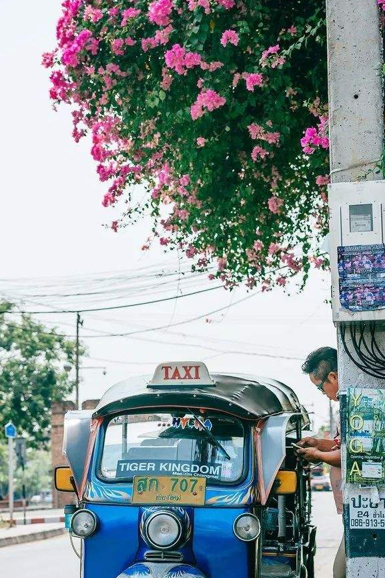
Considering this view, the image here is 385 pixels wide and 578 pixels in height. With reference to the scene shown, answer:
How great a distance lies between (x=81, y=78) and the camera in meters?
8.98

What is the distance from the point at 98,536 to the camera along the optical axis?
20.6 ft

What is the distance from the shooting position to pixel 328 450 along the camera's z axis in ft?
23.9

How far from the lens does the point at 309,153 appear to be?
7451 mm

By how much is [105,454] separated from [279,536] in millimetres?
1376

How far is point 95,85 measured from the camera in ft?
29.7

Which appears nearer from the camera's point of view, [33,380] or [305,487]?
[305,487]

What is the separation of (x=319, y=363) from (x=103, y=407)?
2.01 m

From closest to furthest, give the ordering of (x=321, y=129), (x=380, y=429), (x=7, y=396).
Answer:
(x=380, y=429)
(x=321, y=129)
(x=7, y=396)

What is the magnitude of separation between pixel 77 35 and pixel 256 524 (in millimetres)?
4846

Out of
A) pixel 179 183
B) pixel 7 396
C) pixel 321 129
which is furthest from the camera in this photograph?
pixel 7 396

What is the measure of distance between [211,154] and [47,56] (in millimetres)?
1815

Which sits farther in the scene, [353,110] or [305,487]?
[305,487]

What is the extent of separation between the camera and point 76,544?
19.1 metres

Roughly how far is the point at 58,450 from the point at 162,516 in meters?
39.2

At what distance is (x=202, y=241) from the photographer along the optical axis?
33.3 ft

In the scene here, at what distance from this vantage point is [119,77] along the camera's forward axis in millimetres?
8778

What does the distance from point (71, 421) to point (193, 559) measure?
1.53m

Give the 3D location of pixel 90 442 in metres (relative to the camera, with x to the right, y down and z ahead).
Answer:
(-0.73, 1.09, 6.80)

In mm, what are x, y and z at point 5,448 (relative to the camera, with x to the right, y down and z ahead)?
(-12496, 10604, 63587)

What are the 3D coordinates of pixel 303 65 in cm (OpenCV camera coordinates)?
(98, -196, 847)

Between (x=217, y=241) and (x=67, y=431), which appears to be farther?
(x=217, y=241)

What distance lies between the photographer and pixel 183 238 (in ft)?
34.5
